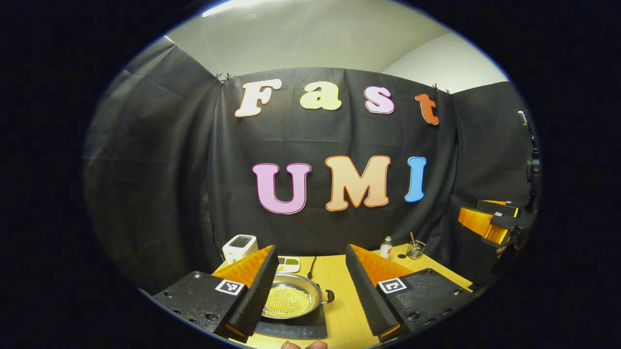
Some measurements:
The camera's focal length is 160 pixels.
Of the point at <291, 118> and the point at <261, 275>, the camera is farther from the point at <291, 118>.
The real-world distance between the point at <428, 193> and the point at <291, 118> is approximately 95.1 cm.
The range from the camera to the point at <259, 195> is 75.8 cm.
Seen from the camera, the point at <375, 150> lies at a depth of 73.7 cm.
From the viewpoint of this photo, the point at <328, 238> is 76.7 cm away.
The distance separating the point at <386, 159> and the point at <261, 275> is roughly 79.1 cm.
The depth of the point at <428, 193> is 75.3 cm.
